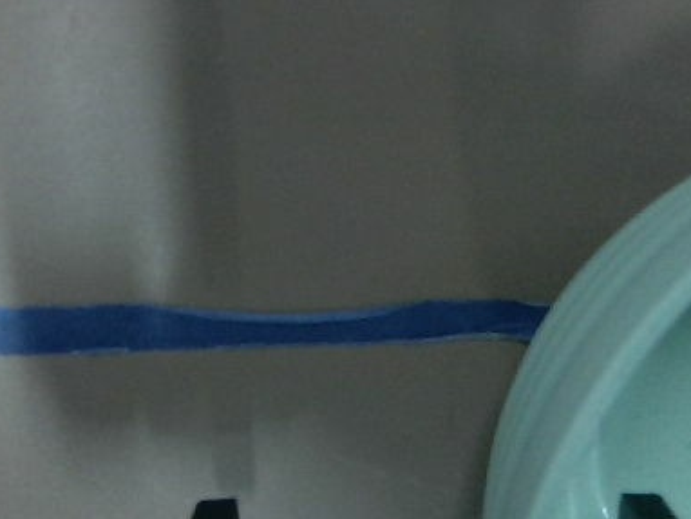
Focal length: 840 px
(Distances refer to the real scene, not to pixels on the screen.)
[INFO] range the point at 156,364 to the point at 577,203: 90 mm
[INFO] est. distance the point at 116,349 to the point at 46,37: 60 mm
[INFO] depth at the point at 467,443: 178 mm
